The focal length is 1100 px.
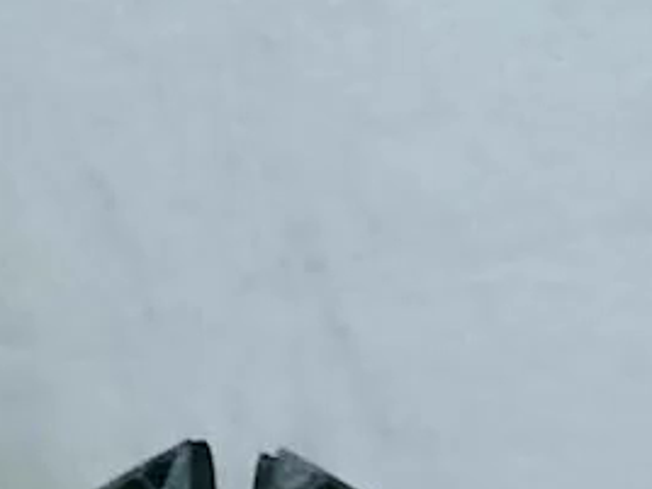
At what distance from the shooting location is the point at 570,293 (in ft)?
0.685

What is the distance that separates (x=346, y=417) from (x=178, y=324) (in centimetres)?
3.5

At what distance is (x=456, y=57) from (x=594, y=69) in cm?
2.7

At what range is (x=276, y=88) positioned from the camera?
219 mm

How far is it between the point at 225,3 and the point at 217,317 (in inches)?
2.56

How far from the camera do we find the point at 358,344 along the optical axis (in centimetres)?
20.3

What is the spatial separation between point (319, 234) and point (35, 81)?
64mm

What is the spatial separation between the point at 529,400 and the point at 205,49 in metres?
0.092

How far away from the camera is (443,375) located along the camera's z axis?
0.202m

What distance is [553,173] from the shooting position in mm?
217

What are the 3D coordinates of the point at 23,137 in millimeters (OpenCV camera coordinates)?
(-58, -21, 212)

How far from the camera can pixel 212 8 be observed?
22.4 cm

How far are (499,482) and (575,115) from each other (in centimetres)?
7.4

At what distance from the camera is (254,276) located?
8.10 inches

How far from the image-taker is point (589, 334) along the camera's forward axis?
0.677 ft

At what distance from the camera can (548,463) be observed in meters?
0.198

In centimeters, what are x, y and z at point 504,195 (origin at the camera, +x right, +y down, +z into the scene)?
(3.4, -0.9, 21.4)

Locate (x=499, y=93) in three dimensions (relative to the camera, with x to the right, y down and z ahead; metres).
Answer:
(0.034, -0.029, 0.222)
